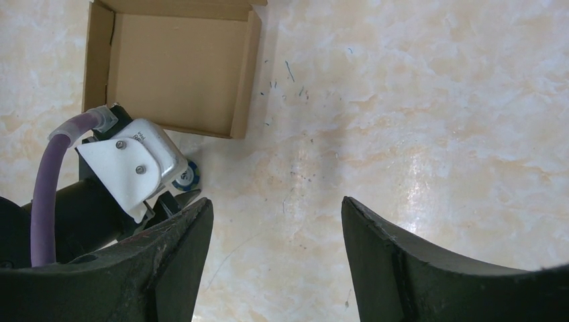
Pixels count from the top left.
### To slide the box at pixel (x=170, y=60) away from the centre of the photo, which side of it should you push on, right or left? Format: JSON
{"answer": "right"}

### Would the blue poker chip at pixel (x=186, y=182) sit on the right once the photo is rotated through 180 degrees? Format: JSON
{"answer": "yes"}

